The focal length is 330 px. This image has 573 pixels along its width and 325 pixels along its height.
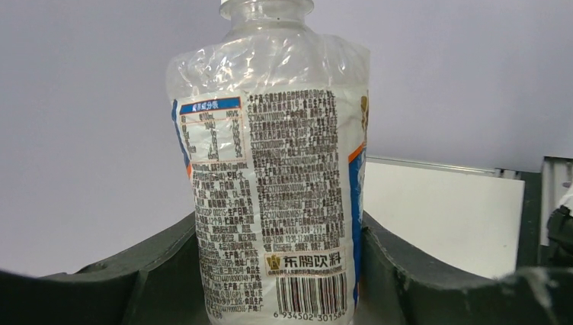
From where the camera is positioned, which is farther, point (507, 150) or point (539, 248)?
point (507, 150)

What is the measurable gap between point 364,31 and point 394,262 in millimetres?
778

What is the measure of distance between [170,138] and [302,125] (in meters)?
0.748

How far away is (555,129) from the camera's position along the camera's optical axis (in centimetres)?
66.2

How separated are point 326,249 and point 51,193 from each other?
662 mm

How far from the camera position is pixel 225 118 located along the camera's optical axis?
0.280ft

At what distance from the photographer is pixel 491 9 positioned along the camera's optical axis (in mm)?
608

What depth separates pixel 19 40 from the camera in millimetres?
526

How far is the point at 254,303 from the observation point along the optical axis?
0.091m

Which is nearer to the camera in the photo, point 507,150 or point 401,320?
point 401,320

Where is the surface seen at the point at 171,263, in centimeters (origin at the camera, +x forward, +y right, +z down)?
(8.3, -2.9, 2.5)

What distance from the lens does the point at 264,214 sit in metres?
0.088

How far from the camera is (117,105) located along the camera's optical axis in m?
0.669

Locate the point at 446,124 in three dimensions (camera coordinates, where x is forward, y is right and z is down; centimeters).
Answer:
(78.2, 38.7, -9.1)

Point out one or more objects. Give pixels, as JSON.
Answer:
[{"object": "short clear bottle", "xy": [280, 181]}]

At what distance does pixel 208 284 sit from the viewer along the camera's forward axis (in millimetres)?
96

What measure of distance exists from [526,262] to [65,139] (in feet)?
2.729

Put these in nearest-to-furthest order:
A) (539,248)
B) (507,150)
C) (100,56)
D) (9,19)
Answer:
(9,19)
(539,248)
(100,56)
(507,150)
